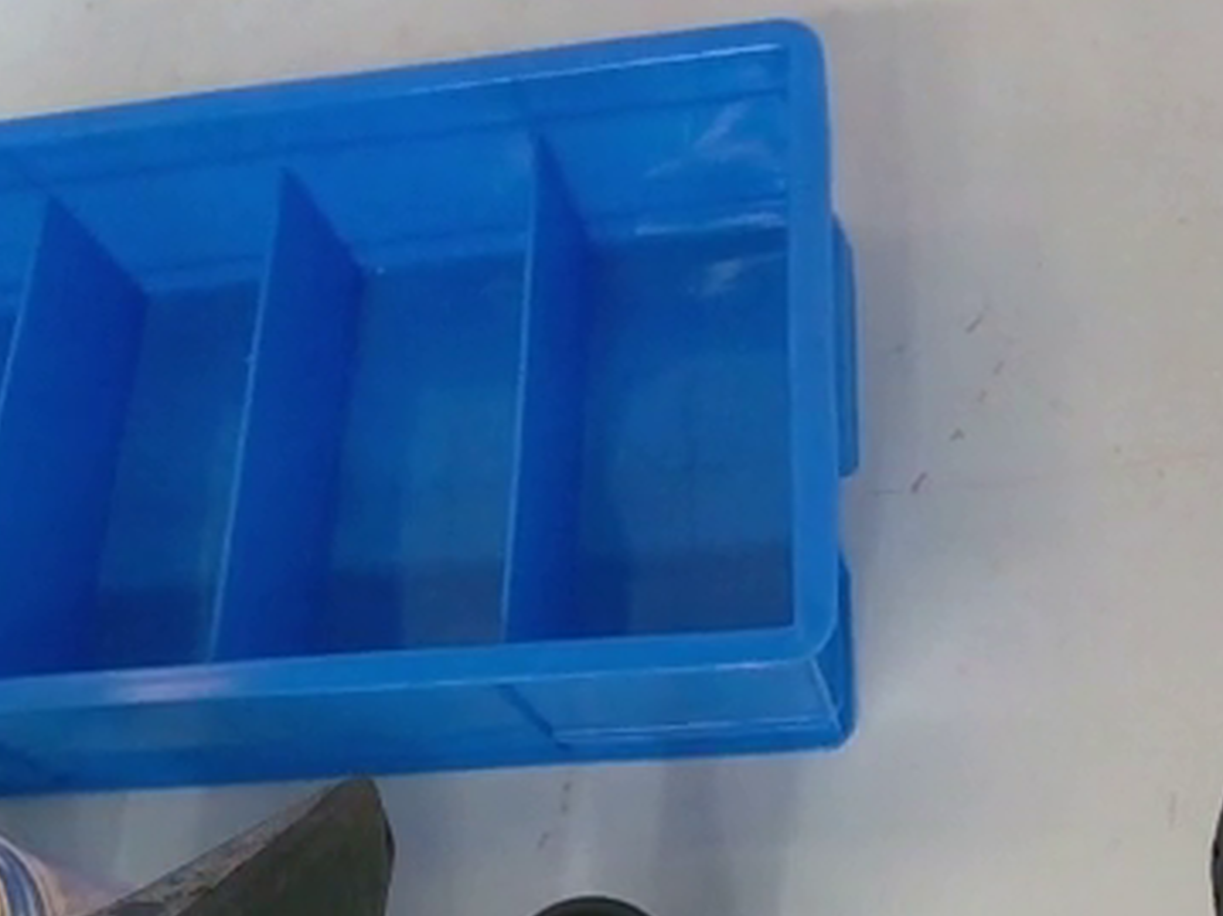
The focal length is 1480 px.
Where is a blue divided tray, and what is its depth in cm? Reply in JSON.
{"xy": [260, 427], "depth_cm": 43.2}
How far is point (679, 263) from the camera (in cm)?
49.4
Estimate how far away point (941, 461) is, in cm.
45.7
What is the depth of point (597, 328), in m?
0.490
